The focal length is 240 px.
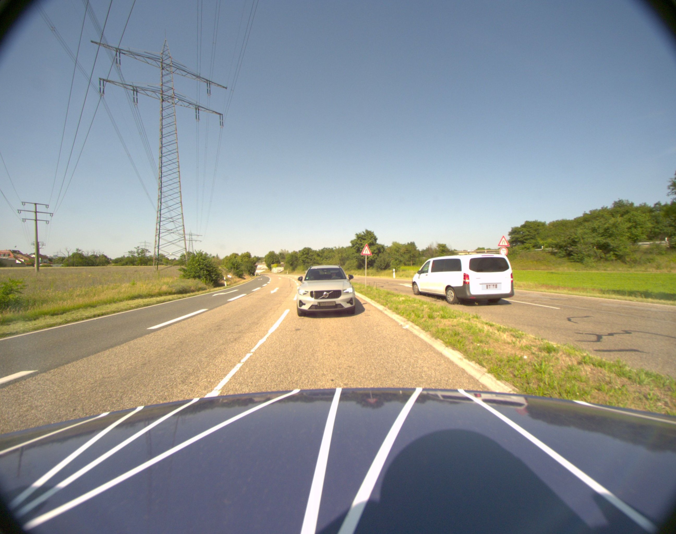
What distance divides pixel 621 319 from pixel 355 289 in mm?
11125

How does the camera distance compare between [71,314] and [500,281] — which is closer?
[500,281]

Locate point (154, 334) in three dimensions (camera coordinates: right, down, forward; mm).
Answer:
(-5061, 1777, 6485)

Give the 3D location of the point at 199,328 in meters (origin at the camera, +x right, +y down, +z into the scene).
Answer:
(-4.13, 1.75, 7.01)

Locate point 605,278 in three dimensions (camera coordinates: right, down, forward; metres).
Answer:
(25.42, 0.85, 22.69)

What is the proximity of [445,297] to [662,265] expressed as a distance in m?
48.3

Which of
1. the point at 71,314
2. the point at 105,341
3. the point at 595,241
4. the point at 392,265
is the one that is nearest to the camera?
the point at 105,341

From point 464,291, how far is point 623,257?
51549 mm

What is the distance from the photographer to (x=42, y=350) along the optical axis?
5.43 meters

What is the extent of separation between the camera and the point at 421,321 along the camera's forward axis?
605 cm

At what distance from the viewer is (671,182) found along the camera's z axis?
8.02 m

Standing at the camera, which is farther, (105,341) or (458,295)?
(458,295)

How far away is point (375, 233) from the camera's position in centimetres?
4789

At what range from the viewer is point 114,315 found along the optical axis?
9714 mm

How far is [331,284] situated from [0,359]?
749 centimetres

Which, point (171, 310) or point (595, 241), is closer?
point (171, 310)

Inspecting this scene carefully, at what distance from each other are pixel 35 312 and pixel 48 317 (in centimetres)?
109

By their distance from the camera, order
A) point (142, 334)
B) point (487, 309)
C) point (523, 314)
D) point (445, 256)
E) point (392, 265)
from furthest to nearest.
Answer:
1. point (445, 256)
2. point (392, 265)
3. point (487, 309)
4. point (523, 314)
5. point (142, 334)

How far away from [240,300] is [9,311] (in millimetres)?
8592

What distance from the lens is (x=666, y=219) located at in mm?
9052

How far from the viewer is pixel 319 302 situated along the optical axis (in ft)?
23.0

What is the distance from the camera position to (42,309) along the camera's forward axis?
10329 millimetres

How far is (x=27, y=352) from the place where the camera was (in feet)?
17.6
